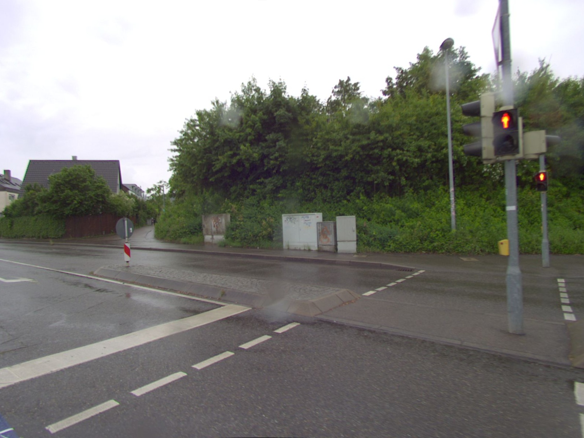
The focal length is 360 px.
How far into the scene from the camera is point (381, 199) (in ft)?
61.0

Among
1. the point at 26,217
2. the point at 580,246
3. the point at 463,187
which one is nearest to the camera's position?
the point at 580,246

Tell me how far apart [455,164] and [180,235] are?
14732 mm

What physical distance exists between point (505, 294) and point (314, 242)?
24.0 ft

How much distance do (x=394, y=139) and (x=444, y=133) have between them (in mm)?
2743

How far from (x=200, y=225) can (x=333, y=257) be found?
897cm

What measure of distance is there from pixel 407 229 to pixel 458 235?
6.15 feet

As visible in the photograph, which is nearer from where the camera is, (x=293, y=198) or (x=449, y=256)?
(x=449, y=256)

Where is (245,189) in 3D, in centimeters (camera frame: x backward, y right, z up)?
(-2198, -286, 173)

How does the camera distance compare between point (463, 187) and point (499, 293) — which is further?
point (463, 187)

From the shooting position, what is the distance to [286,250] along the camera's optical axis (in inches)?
638

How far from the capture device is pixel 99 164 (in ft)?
147

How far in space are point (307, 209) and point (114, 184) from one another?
33.1 meters

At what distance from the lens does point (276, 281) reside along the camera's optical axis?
654 inches

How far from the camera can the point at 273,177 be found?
19982mm

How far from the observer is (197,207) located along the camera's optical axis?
22.1 metres

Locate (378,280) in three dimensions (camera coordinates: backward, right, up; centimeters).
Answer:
(-1494, 347, -240)

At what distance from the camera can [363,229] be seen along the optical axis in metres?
16.0

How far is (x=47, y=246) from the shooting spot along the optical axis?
2296 cm

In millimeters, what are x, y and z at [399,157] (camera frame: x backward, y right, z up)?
(-16722, 4779, 2666)

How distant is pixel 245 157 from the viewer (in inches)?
787

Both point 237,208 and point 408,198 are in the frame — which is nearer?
point 408,198

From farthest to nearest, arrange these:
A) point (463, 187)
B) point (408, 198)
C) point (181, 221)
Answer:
point (181, 221) > point (463, 187) > point (408, 198)
